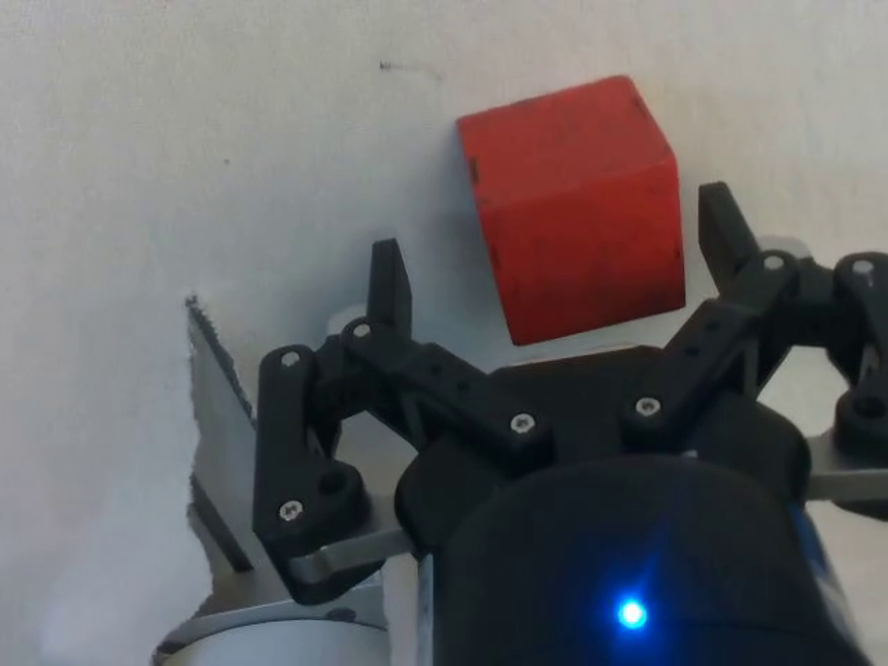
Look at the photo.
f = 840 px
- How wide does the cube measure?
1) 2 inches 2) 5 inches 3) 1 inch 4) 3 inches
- 1
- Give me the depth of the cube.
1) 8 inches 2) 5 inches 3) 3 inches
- 1
